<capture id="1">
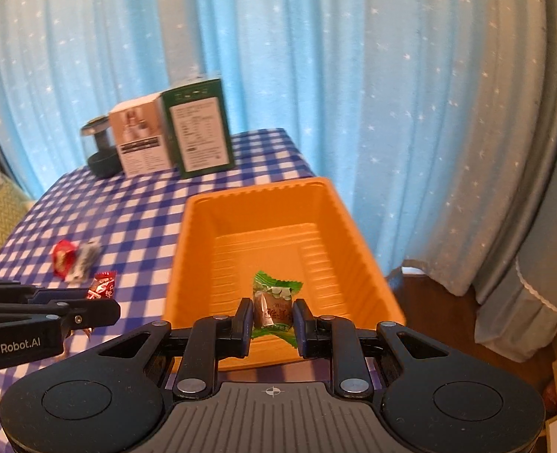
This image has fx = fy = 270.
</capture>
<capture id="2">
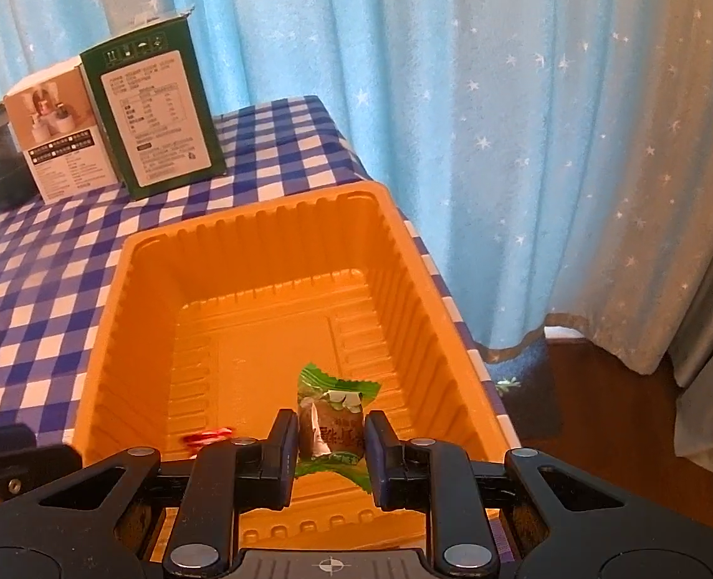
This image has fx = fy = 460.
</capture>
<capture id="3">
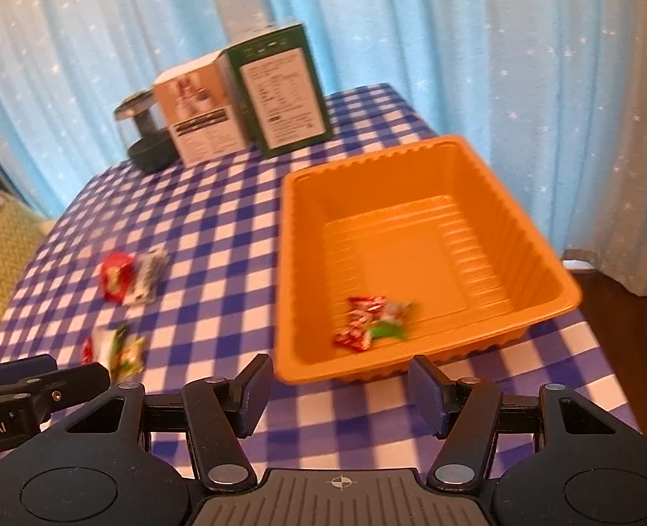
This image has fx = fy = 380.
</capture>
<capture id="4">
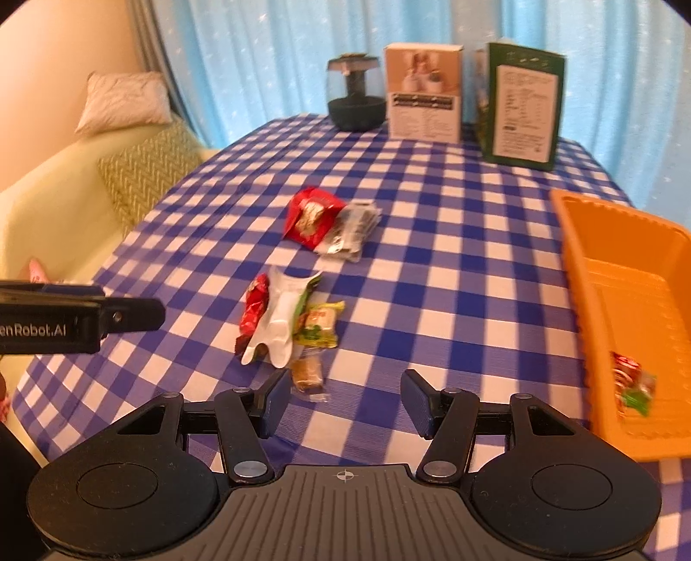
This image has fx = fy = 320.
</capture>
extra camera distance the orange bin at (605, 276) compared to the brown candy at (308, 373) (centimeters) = 4
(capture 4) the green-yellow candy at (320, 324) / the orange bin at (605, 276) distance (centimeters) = 30
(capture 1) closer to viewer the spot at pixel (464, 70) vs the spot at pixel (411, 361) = spot at pixel (411, 361)
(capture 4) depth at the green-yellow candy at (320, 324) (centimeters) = 26
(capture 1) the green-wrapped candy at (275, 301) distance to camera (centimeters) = 14
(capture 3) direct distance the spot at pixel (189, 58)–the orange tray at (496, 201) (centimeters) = 89
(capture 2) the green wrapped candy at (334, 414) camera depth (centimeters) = 14
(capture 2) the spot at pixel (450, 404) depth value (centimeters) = 22
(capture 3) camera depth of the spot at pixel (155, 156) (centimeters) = 72
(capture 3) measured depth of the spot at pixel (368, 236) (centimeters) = 43
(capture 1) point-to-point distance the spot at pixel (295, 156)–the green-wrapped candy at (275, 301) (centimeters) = 53
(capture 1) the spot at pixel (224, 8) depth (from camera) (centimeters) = 64
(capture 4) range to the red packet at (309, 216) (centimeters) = 33
